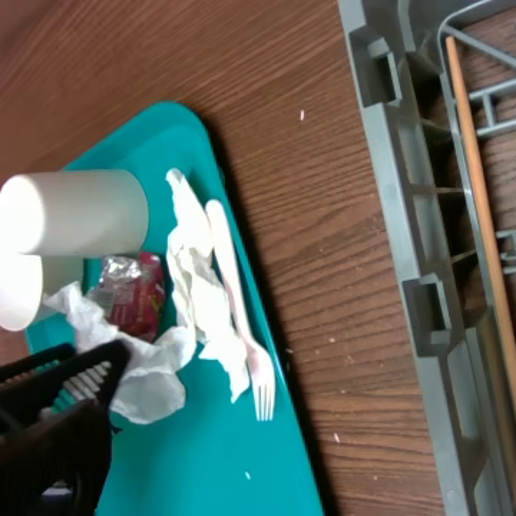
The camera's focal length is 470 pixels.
Prompt: Is the TCP nearer the teal tray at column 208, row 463 or the wooden stick?
Response: The wooden stick.

Prompt: How much more forward travel do the fingers need to be level with the white plastic fork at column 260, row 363? Give it in cm. No need to be exact. Write numbers in words.
Response: Nineteen centimetres.

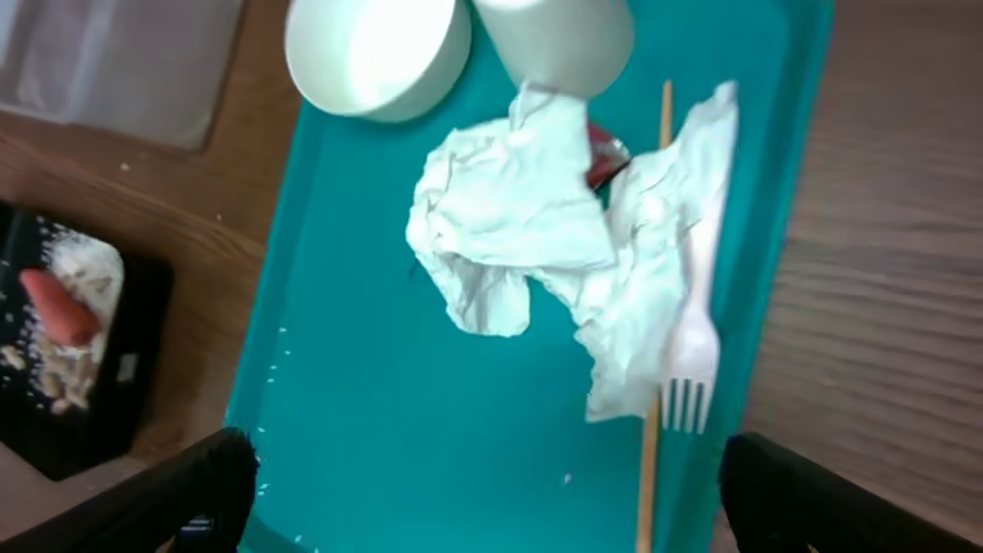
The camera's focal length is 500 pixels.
Prompt: Is the TCP nearer the teal tray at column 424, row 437 or the wooden stick at column 650, row 438?
Response: The wooden stick.

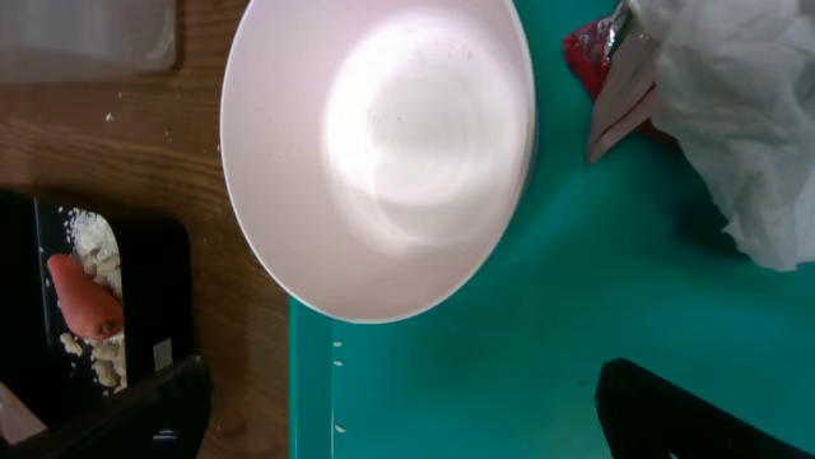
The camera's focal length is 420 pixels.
Prompt: Is the TCP nearer the pinkish-white plate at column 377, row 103 or the carrot?
Response: The pinkish-white plate.

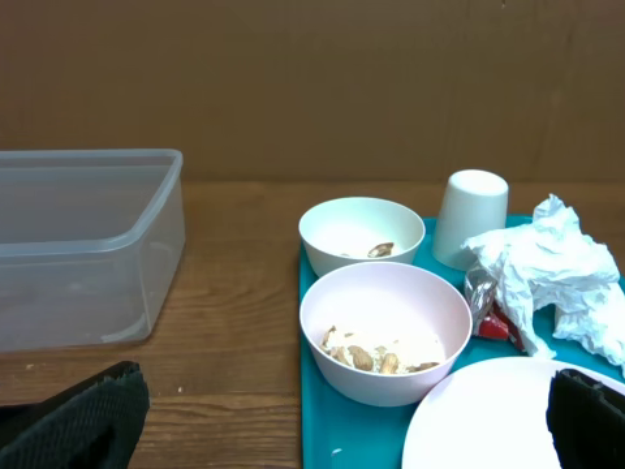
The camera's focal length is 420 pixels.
Prompt: Is the TCP nearer the white cup at column 473, row 210 or the plate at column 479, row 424?
Response: The plate.

